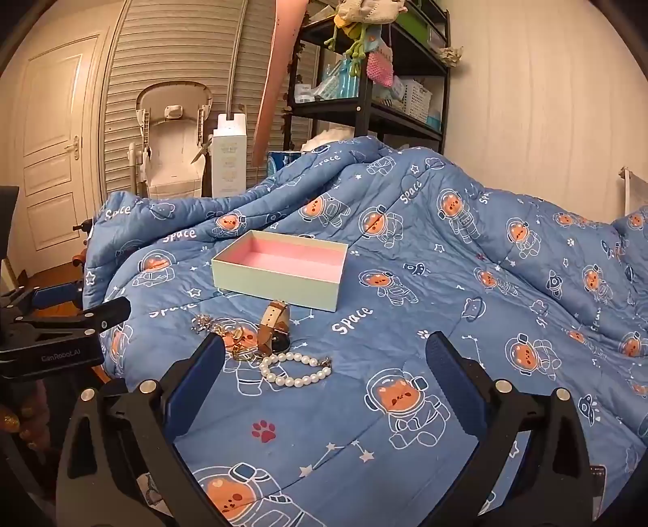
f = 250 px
Input: How far apart are the surface at (455, 67) and the surface at (292, 450) in real space, point to point?
Output: 181.3 cm
Input: Which sits closer to the camera, the surface at (322, 351) or the surface at (292, 450), in this frame?
Output: The surface at (292, 450)
Input: Give the depth of the surface at (241, 181) relative to the camera.
Output: 76.4 cm
Input: Report the depth value at the surface at (284, 414).
Output: 19.5 cm
Input: Is distance camera to the surface at (427, 136) smaller than 70 cm? (Y/N)
Output: N
Input: Tell me the distance from the camera to the surface at (138, 364).
Output: 20.7 cm
Input: Tell me the distance from the viewpoint to the surface at (455, 67).
Output: 102.4 cm
